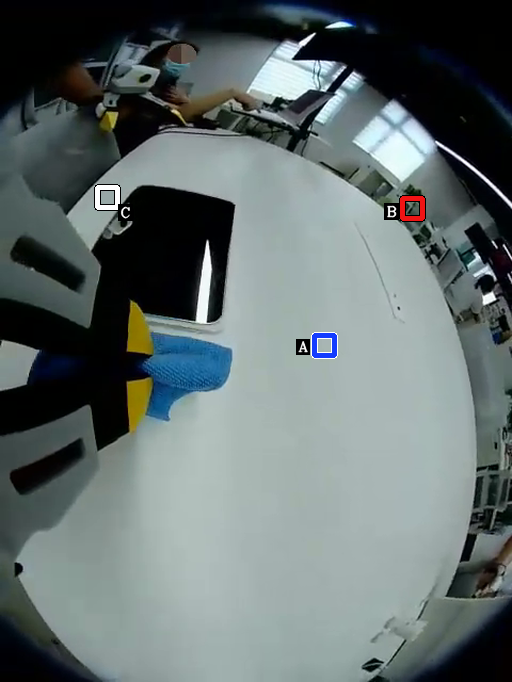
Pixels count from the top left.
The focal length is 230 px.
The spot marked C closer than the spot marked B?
yes
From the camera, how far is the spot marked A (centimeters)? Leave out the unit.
25.4
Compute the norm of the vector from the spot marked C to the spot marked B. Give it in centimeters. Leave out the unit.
398.7
